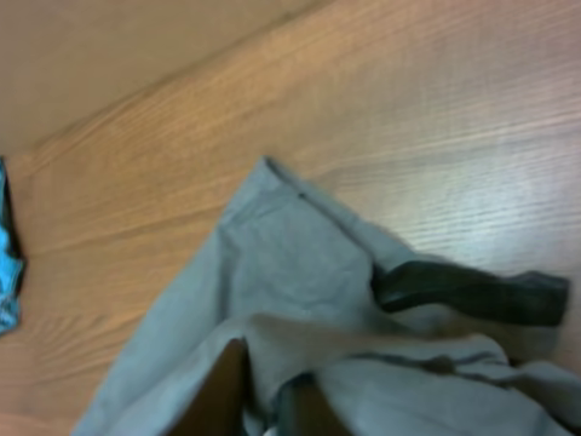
which is nearer, point (289, 108) or point (507, 135)
=> Point (507, 135).
Which of point (289, 291) and point (218, 95) is at the front, depth-wise?
=> Point (289, 291).
distance from camera to point (349, 22)?
=> Approx. 341 millimetres.
Q: distance between point (234, 194) and point (289, 108)?
=> Approx. 95 millimetres.
the depth at point (234, 194)?
=> Approx. 374 millimetres.
